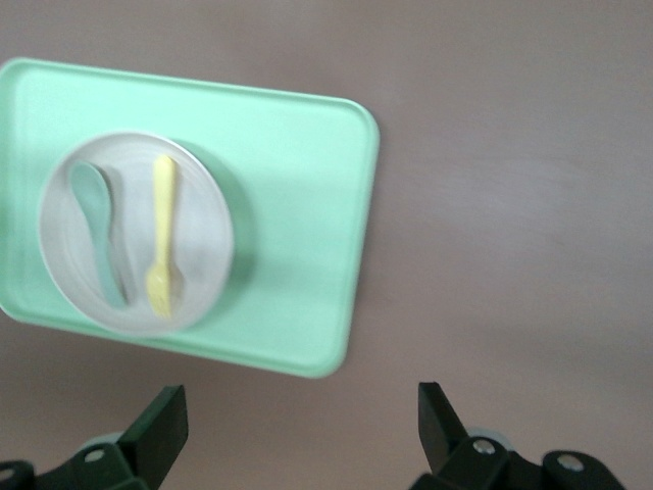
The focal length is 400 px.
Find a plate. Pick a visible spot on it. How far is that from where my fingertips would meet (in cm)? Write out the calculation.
Where the fingertips would meet: pixel (303, 390), depth ≈ 16.4 cm
Plate: pixel (126, 155), depth ≈ 38.4 cm
Forward = object depth - fingertip depth = 38.4 - 16.4 = 22.0 cm
Right of the fingertips ≈ -18.8 cm
Down from the fingertips ≈ -14.9 cm
Distance = √(forward² + right² + down²) = √(22.0² + (-18.8)² + (-14.9)²) = 32.5 cm
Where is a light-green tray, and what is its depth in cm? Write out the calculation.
Pixel: (291, 157)
Edge pixels: (159, 347), (192, 81)
Span in pixels = √((192 - 159)² + (347 - 81)²) = 268 px
True span ≈ 27.1 cm
Distance from the camera = focal length · true span / span in pixels = 400 · 27.1 / 268 = 40.4 cm
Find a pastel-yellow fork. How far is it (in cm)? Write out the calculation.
Pixel: (164, 176)
Edge pixels: (158, 315), (163, 155)
Span in pixels = √((163 - 158)² + (315 - 155)²) = 160 px
True span ≈ 15.9 cm
Distance from the camera = focal length · true span / span in pixels = 400 · 15.9 / 160 = 39.8 cm
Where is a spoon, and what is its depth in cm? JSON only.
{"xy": [87, 181], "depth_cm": 38.2}
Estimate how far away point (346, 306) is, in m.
0.384
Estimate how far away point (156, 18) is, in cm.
36.7
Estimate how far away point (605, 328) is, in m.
0.360
